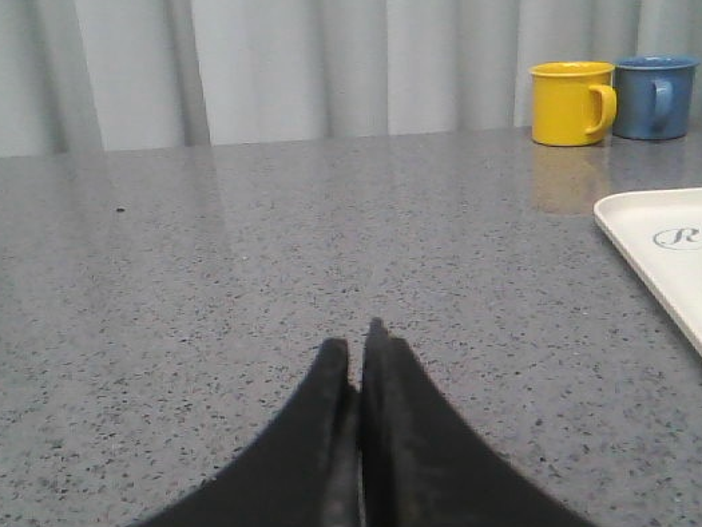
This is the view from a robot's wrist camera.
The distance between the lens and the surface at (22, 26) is 681 mm.
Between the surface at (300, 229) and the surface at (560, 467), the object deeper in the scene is the surface at (300, 229).
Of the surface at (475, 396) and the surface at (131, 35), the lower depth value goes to the surface at (475, 396).
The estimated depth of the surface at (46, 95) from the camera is 719 mm.
